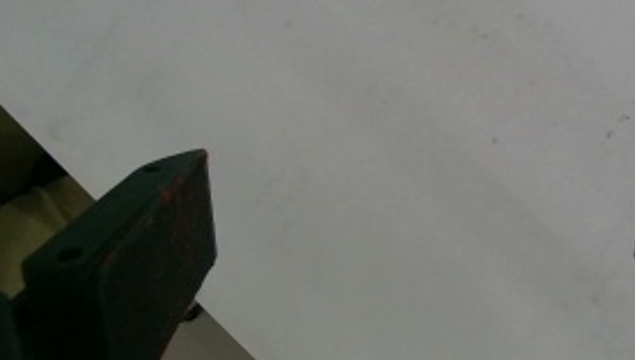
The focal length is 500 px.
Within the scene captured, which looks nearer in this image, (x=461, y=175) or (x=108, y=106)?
(x=461, y=175)

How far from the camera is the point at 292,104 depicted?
0.248m

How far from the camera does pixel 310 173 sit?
0.810 ft

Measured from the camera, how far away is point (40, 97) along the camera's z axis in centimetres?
27.6

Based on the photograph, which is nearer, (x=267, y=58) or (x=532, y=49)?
(x=532, y=49)

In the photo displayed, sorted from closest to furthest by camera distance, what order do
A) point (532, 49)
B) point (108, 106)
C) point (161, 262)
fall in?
point (161, 262) → point (532, 49) → point (108, 106)

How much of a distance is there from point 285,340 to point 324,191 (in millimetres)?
75

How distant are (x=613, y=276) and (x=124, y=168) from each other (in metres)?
0.244

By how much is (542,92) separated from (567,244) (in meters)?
0.072

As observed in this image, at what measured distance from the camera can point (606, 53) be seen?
21.8 centimetres

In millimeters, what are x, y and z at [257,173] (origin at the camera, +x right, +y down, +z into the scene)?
(-29, -4, 252)

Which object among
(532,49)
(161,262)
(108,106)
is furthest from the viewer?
(108,106)

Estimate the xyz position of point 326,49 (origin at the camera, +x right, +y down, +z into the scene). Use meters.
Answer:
(0.005, -0.065, 0.244)

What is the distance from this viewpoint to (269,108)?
0.822 ft

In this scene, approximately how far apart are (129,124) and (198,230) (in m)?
0.190

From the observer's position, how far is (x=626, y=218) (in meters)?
0.218

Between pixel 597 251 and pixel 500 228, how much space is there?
0.150 ft

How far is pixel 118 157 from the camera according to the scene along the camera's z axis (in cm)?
26.7

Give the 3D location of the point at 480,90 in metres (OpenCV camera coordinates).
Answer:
(0.078, -0.043, 0.230)

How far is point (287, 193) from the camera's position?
9.82 inches

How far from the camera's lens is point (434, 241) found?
0.236m

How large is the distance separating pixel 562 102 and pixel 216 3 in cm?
17.9

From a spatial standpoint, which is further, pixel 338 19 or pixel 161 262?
pixel 338 19
